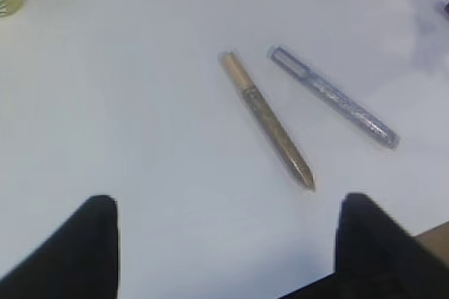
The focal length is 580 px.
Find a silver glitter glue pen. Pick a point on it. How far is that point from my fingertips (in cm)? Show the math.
Where the fingertips would meet: pixel (228, 234), depth ≈ 12.0 cm
Silver glitter glue pen: pixel (294, 67), depth ≈ 48.0 cm
Forward = object depth - fingertip depth = 48.0 - 12.0 = 36.0 cm
Right of the fingertips ≈ 6.1 cm
Down from the fingertips ≈ -4.3 cm
Distance = √(forward² + right² + down²) = √(36.0² + 6.1² + (-4.3)²) = 36.8 cm
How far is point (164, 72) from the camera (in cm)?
46.4
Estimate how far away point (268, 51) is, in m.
0.486
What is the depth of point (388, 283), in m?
0.091
